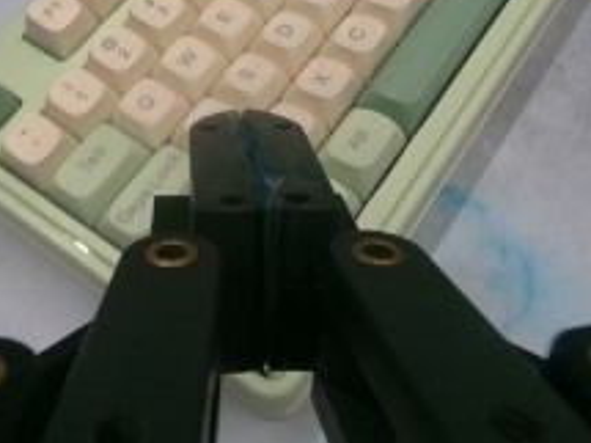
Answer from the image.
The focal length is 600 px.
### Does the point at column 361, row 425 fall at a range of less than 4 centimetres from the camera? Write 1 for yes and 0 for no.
0

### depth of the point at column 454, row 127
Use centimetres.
I'd say 17.2 centimetres.

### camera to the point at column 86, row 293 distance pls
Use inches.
Somewhere near 6.9 inches.

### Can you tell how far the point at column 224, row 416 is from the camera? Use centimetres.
Maybe 15.9 centimetres.

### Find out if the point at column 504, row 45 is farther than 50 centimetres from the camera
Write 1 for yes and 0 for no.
0

